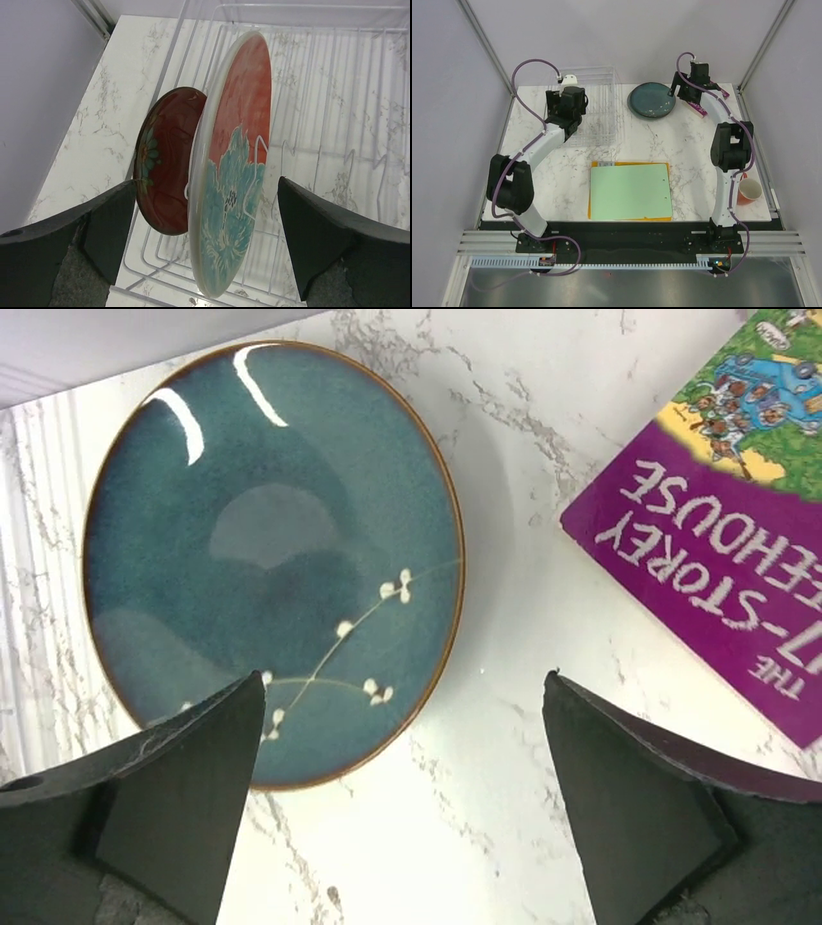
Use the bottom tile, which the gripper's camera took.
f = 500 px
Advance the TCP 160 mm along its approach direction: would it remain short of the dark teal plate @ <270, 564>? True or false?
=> False
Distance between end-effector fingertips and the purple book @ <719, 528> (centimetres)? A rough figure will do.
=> 14 cm
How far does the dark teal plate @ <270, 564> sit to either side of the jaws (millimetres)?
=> Left by 71 mm
